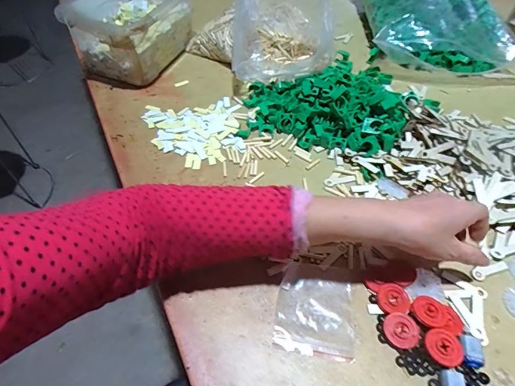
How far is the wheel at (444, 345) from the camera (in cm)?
32.1
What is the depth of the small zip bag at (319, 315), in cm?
35.3
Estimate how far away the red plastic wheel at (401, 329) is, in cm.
33.3
